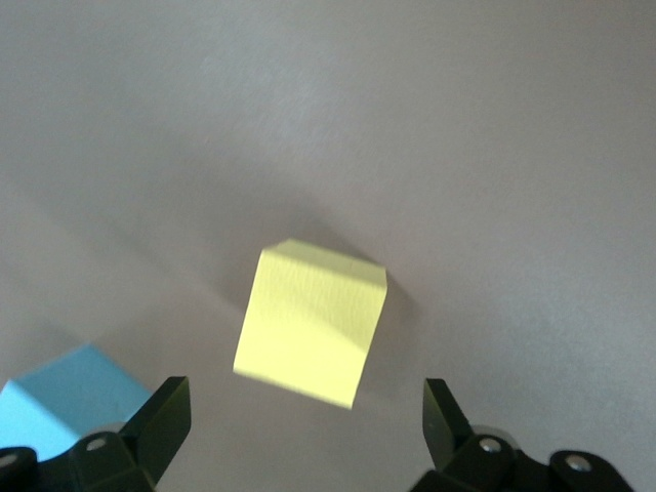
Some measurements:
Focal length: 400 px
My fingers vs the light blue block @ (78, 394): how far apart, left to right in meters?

0.140 meters to the left.

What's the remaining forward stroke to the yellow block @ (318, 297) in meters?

0.023 meters.

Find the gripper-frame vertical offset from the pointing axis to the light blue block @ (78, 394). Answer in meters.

0.029 meters down.

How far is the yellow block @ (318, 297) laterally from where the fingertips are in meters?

0.004 meters to the right.

